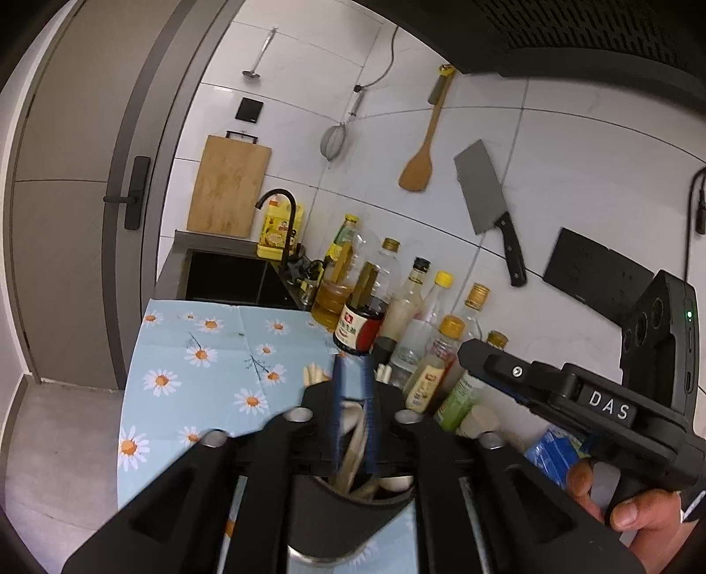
Between pixel x=212, y=379 and pixel x=289, y=218, the one lying at greater depth is pixel x=289, y=218.
From pixel x=170, y=409 to pixel x=442, y=80 it is 85.4 cm.
Pixel x=170, y=409 appears at a camera distance of 28.6 cm.
The depth of pixel x=435, y=236 exceeds that of pixel x=551, y=164 by 21.6 cm.
Pixel x=343, y=62 appears at a camera distance of 82.3 cm.
The z-distance from the camera to pixel x=442, y=80 is 48.8 cm.
A straight line from pixel x=289, y=218 to pixel x=551, y=164 would be 81.6 cm long.
